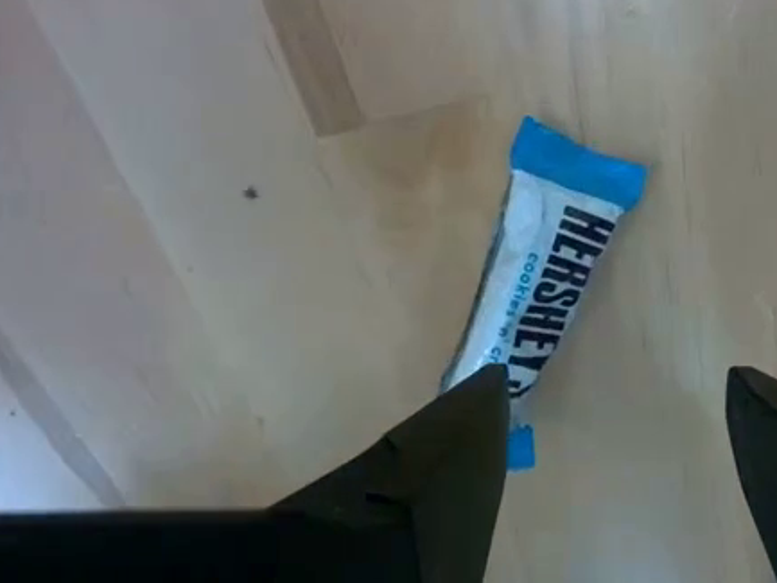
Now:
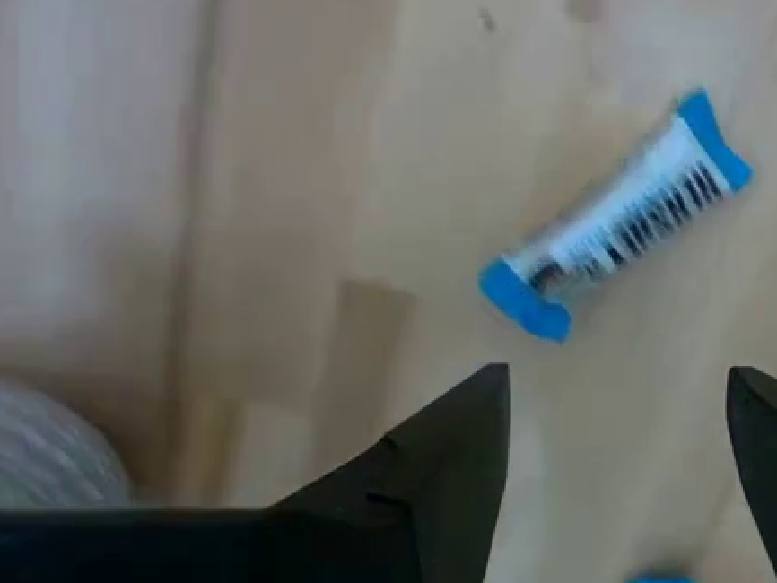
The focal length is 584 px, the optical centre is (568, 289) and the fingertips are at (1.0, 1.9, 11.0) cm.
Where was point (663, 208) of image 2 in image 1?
[551, 285]
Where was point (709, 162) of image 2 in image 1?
[578, 197]
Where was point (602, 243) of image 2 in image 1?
[508, 359]
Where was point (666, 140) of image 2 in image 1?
[512, 204]
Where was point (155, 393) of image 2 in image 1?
out of view
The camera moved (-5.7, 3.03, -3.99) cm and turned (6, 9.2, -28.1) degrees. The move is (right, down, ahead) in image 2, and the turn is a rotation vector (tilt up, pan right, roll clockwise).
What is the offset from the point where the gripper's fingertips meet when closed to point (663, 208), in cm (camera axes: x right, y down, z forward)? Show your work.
In image 1: (551, 285)
Lens distortion: small
Corrected for the turn = (551, 285) rotated by (-6, -9.2, 28.1) degrees = (448, 314)
Disparity in x = 448 - 663 = -215 px
Pixels from centre = 448 - 568 = -120 px
Depth = (focal length · move right - pixels from centre · move ahead) / disparity = (584 · (-5.7) - (-120) · (-3.99)) / (-215) = (-3328.8 - 478.8) / (-215) = -3807.6 / (-215) = 17.7 cm
Right of the camera = (x - centre x) · depth / focal length = (663 - 568) · 17.7 / 584 = 2.9 cm
Down from the camera = (y - centre y) · depth / focal length = (208 - 289) · 17.7 / 584 = -2.5 cm
From the fingertips = (right, down, depth) - fingertips = (2.9, -2.5, 17.7) - (1.0, 1.9, 11.0) = (1.9, -4.4, 6.7) cm
Between the fingers? no
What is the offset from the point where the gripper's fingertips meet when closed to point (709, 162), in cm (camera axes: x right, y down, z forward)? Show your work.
In image 1: (578, 197)
Lens distortion: small
Corrected for the turn = (578, 197) rotated by (-6, -9.2, 28.1) degrees = (515, 249)
Disparity in x = 515 - 709 = -194 px
Pixels from centre = 515 - 568 = -53 px
Depth = (focal length · move right - pixels from centre · move ahead) / disparity = (584 · (-5.7) - (-53) · (-3.99)) / (-194) = (-3328.8 - 211.47) / (-194) = -3540.27 / (-194) = 18.2 cm
Right of the camera = (x - centre x) · depth / focal length = (709 - 568) · 18.2 / 584 = 4.4 cm
Down from the camera = (y - centre y) · depth / focal length = (162 - 289) · 18.2 / 584 = -4.0 cm
From the fingertips = (right, down, depth) - fingertips = (4.4, -4.0, 18.2) - (1.0, 1.9, 11.0) = (3.4, -5.9, 7.2) cm
Between the fingers? no
